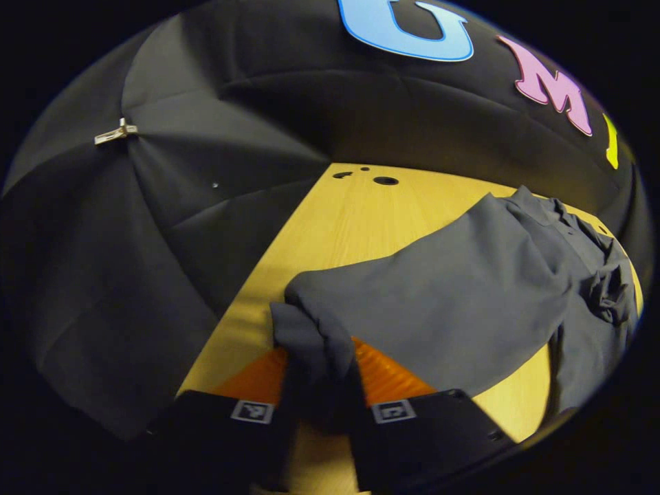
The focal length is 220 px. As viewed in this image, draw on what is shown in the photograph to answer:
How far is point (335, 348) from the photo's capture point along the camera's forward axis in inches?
4.78

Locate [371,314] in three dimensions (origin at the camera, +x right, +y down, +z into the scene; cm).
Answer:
(3.3, 5.9, 16.1)

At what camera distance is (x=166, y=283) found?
0.389 metres

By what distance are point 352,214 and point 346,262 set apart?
0.116 m

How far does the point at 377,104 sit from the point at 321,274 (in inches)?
16.64

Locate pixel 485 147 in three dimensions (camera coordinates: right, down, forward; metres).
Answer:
(0.379, -0.278, 0.383)

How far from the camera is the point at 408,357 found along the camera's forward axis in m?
0.126

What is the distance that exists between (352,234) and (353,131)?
0.331m

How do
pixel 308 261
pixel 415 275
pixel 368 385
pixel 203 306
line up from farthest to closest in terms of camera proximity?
pixel 203 306 → pixel 308 261 → pixel 415 275 → pixel 368 385

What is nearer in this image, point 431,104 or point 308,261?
point 308,261

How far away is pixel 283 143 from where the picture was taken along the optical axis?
447 mm

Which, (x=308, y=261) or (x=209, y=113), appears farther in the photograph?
(x=209, y=113)

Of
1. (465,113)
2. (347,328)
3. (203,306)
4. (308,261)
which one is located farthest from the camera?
(203,306)

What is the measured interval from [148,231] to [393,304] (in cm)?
48.2

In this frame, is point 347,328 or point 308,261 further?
point 308,261

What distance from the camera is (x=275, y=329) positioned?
0.459 ft

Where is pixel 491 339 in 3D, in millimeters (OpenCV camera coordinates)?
(129, 81, 125)

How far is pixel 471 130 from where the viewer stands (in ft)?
1.176

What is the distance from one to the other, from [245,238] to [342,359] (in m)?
0.451

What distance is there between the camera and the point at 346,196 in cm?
37.1

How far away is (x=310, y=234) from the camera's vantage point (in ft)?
0.887

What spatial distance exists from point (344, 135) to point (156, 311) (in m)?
0.625

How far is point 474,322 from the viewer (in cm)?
14.1
